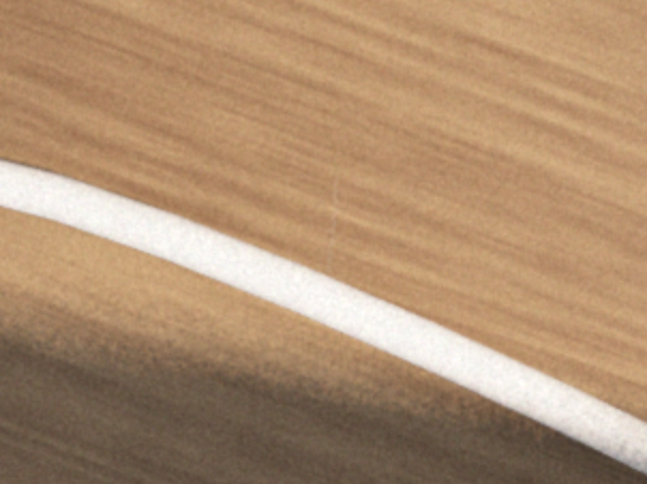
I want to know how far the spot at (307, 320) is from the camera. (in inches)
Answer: It's 3.5 in away.
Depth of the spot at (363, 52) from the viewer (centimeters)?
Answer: Looks like 8.3 cm.
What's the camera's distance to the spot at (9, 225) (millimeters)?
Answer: Approximately 97 mm.
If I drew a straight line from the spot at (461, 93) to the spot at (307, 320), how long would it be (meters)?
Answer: About 0.034 m, straight-line.
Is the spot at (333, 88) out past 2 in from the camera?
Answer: yes
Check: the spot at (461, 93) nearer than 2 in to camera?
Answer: no
